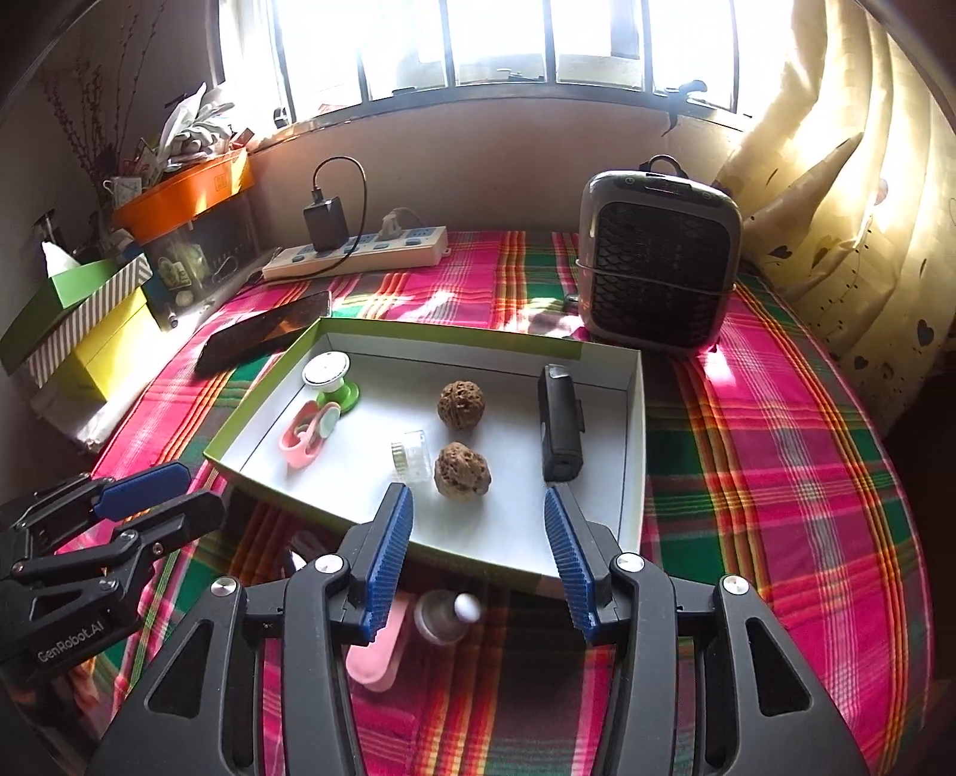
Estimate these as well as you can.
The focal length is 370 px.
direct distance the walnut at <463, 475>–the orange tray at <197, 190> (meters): 0.558
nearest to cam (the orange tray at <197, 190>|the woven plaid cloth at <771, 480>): woven plaid cloth
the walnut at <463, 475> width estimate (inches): 1.2
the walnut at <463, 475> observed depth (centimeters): 17.2
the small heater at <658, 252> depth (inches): 8.1
